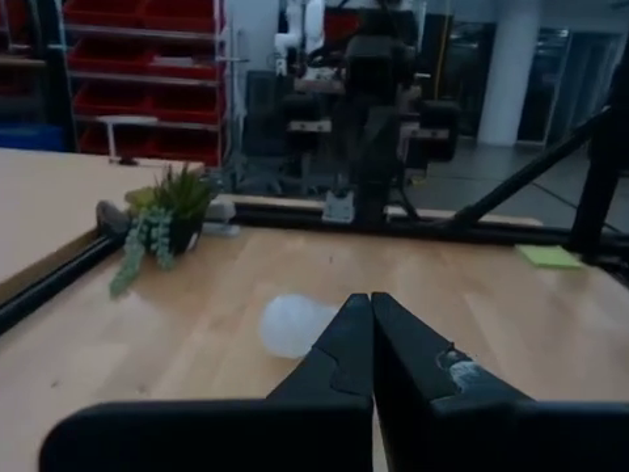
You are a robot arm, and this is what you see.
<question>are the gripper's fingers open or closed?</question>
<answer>closed, tips together</answer>
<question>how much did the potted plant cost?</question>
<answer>i can't tell the plant's price from a photo.</answer>
<question>At what distance from the camera does point x=320, y=264 appear? I need it in cm.</question>
<answer>Approximately 58.1 centimetres.</answer>
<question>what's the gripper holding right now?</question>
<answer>it doesn't look like it's holding anything.</answer>
